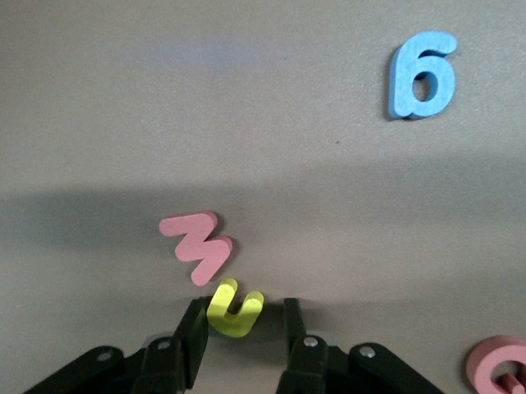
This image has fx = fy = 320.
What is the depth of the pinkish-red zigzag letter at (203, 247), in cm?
15.3
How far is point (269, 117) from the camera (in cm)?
14.2
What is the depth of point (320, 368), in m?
0.097
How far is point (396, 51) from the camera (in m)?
0.130
